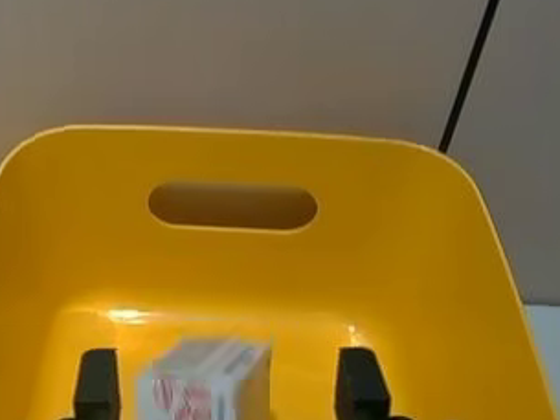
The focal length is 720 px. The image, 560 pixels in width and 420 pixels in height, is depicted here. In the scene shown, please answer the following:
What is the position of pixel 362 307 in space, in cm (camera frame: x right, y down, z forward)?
(4.3, 5.2, 39.2)

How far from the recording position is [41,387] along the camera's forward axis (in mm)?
343

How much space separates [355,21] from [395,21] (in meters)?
0.016

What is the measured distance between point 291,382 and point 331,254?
0.226 ft

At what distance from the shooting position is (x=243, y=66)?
1.025 ft

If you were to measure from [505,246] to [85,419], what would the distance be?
11.59 inches

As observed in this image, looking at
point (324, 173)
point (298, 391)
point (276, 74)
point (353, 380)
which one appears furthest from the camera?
point (298, 391)

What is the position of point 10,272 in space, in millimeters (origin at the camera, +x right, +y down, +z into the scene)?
(-119, 28, 306)

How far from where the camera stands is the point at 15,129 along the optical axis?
13.01 inches

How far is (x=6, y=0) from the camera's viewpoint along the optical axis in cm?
28.4

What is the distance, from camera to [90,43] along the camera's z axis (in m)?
0.300

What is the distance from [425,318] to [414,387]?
0.037 m

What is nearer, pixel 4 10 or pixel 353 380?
pixel 353 380

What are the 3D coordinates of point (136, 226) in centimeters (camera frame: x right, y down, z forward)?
(-7.2, 0.8, 35.5)

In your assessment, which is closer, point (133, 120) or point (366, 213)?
point (133, 120)

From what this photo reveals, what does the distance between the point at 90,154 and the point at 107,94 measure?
28 mm

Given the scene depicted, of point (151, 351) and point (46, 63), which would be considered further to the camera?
point (151, 351)

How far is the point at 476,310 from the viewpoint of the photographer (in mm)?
302

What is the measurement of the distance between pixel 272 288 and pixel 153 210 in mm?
78

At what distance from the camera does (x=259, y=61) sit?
31.0 cm

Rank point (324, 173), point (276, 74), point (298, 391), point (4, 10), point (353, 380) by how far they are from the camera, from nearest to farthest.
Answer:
point (353, 380)
point (4, 10)
point (276, 74)
point (324, 173)
point (298, 391)

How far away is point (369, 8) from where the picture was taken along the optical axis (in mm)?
296

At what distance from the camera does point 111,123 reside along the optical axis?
0.330 metres
